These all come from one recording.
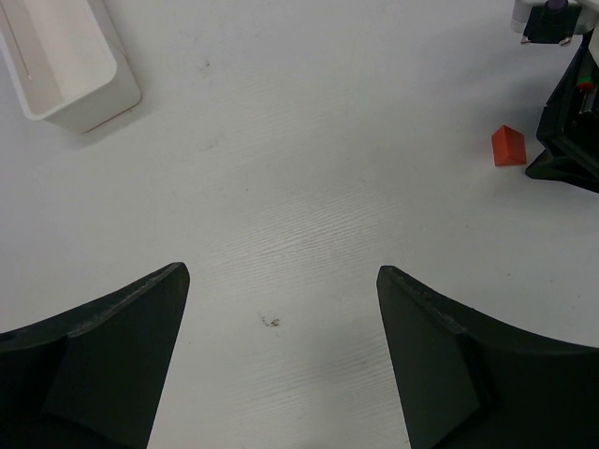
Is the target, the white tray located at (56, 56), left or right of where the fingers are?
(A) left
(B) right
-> (A)
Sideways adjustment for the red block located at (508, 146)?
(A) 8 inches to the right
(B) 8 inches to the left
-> (A)
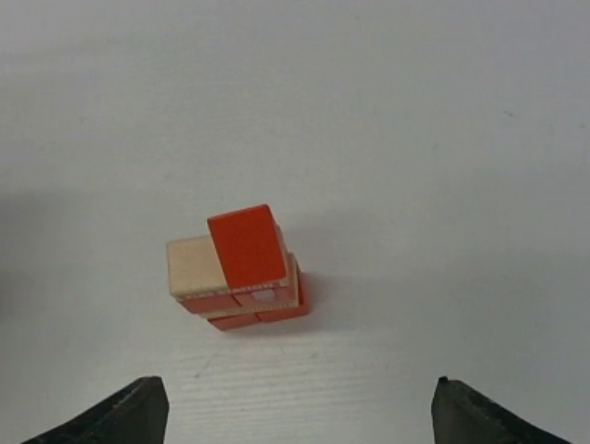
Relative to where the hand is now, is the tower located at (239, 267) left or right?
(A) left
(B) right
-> (A)
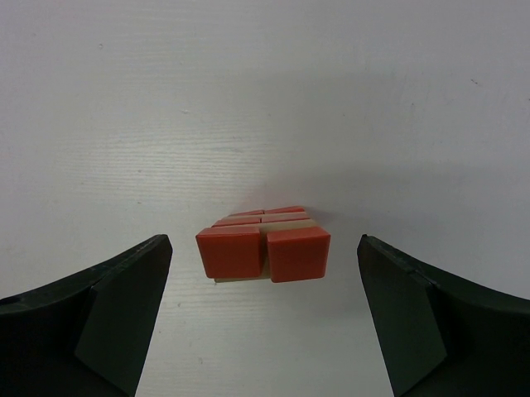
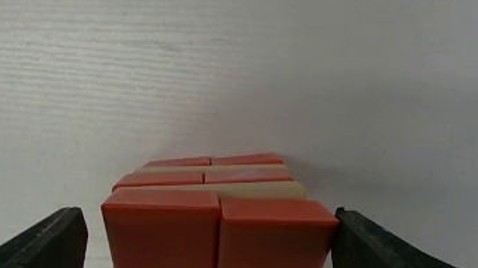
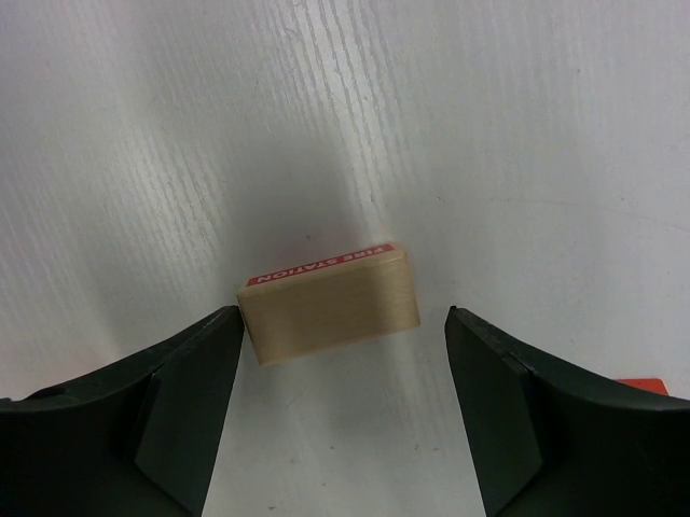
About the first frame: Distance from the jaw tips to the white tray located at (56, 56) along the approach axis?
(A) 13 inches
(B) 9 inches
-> (A)
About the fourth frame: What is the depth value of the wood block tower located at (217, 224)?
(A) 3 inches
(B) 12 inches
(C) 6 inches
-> (C)
